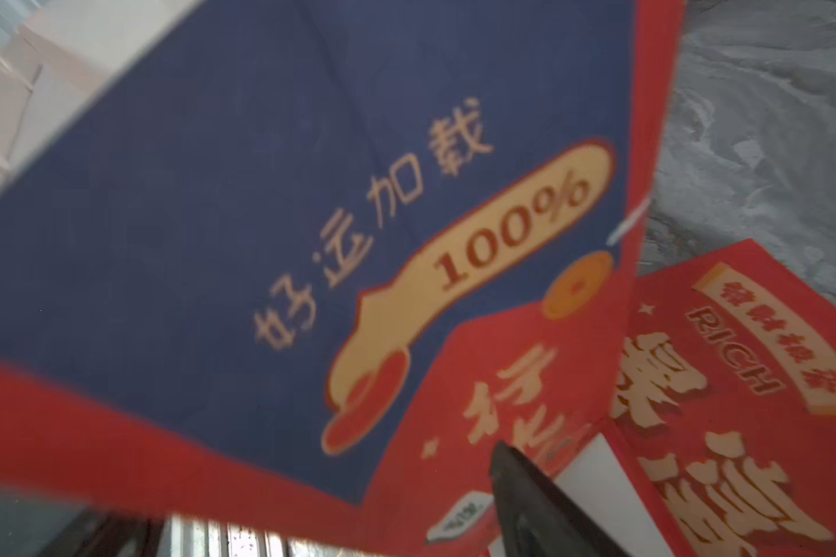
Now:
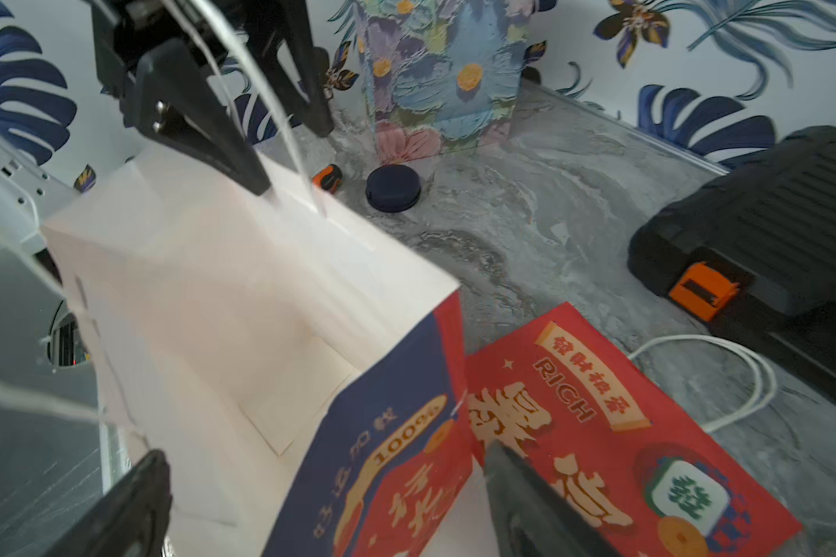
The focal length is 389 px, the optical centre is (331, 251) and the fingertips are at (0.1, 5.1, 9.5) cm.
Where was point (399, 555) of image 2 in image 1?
[478, 496]
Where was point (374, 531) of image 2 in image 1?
[435, 431]
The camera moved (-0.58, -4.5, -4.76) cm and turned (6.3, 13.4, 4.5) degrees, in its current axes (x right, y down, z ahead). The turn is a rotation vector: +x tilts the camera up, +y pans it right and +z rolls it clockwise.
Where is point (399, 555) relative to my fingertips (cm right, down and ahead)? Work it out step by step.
Same point in image 1: (478, 496)
Lens distortion: small, but non-square pixels can throw off triangulation
Depth by eye ≈ 24.3 cm
Right of the camera ≈ 4.3 cm
Down from the camera ≈ 17.8 cm
Offset = (right, down, depth) - fingertips = (4.3, 17.8, 24.3) - (0.1, 5.1, 9.5) = (4.2, 12.7, 14.8) cm
Would closing now pinch that exact spot? no
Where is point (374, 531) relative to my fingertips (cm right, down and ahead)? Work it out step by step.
Same point in image 1: (435, 431)
Lens distortion: small, but non-square pixels can throw off triangulation
Depth by eye ≈ 18.7 cm
Right of the camera ≈ 2.1 cm
Down from the camera ≈ 12.6 cm
Offset = (right, down, depth) - fingertips = (2.1, 12.6, 18.7) - (0.1, 5.1, 9.5) = (2.0, 7.5, 9.2) cm
Would closing now pinch that exact spot? no
